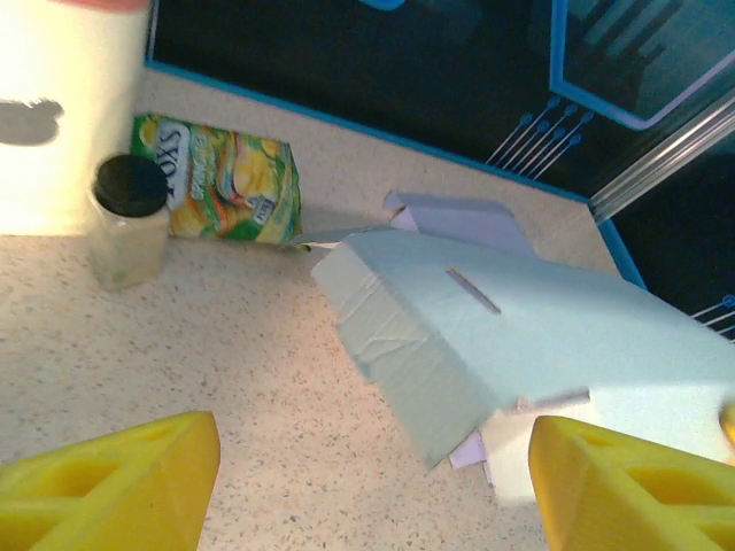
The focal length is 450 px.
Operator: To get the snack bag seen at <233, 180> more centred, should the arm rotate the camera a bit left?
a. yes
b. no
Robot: a
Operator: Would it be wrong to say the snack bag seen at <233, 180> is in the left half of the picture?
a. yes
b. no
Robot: b
